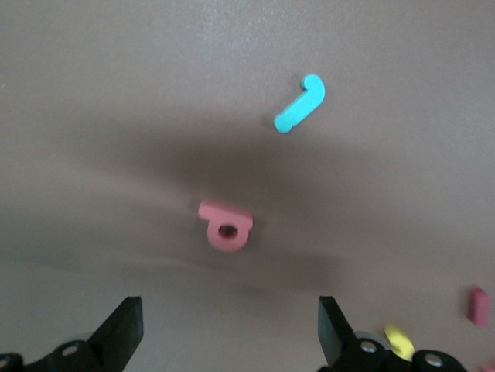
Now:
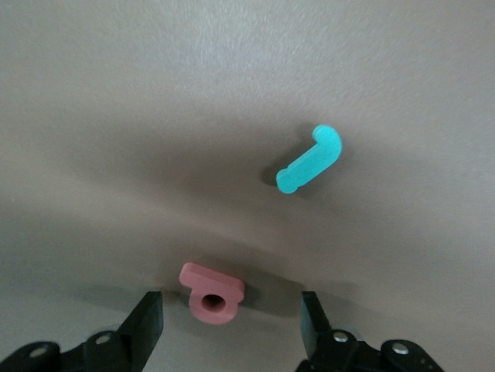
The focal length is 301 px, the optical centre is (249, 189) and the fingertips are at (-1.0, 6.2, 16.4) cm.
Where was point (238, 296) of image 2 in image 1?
[248, 225]
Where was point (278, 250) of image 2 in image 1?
[279, 183]
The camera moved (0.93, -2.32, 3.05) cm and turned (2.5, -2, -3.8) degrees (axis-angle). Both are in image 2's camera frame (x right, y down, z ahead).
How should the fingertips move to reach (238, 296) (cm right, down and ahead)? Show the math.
Same point in image 1: (248, 225)
Lens distortion: small
Without the rotation = (248, 225) rotated by (-2.5, 2, 3.8) degrees = (256, 239)
Disparity in y = 239 − 296 = -57 px
Pixels from centre = 239 − 189 = 50 px
Depth = (focal length × move down − pixels from centre × move ahead) / disparity = (301 × (-2.32) − 50 × 3.05) / (-57) = (-698.32 − 152.5) / (-57) = -850.82 / (-57) = 14.9 cm
Right of the camera = (x − centre x) × depth / focal length = (238 − 249) × 14.9 / 301 = -0.5 cm
Down from the camera = (y − centre y) × depth / focal length = (296 − 189) × 14.9 / 301 = 5.3 cm
Offset = (right, down, depth) − fingertips = (-0.5, 5.3, 14.9) − (-1.0, 6.2, 16.4) = (0.5, -0.9, -1.5) cm
Between the fingers? maybe
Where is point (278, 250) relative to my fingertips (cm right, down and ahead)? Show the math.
Same point in image 1: (279, 183)
Lens distortion: small
Without the rotation = (279, 183) rotated by (-2.5, 2, 3.8) degrees = (290, 198)
Disparity in y = 198 − 250 = -52 px
Pixels from centre = 198 − 189 = 9 px
Depth = (focal length × move down − pixels from centre × move ahead) / disparity = (301 × (-2.32) − 9 × 3.05) / (-52) = (-698.32 − 27.45) / (-52) = -725.77 / (-52) = 14.0 cm
Right of the camera = (x − centre x) × depth / focal length = (278 − 249) × 14.0 / 301 = 1.3 cm
Down from the camera = (y − centre y) × depth / focal length = (250 − 189) × 14.0 / 301 = 2.8 cm
Offset = (right, down, depth) − fingertips = (1.3, 2.8, 14.0) − (-1.0, 6.2, 16.4) = (2.3, -3.4, -2.4) cm
Between the fingers? no
